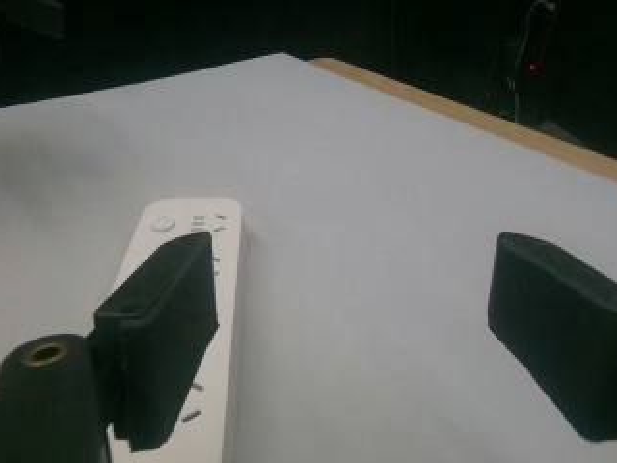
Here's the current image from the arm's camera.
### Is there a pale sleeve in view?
no

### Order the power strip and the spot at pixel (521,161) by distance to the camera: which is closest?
power strip

